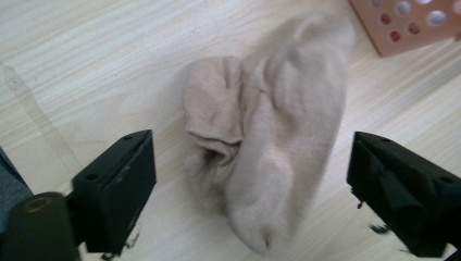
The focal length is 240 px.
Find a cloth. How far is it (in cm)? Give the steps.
Position in the image: (264, 101)
Endpoints: (183, 107), (332, 144)
Apparent span = √((332 − 183)² + (144 − 107)²) = 154 px
True span ≈ 10.6 cm
Depth = focal length × true span / apparent span = 240 × 10.6 / 154 = 16.5 cm
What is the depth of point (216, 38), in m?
0.18
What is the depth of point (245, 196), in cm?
15.2
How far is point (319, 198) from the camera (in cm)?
19.0
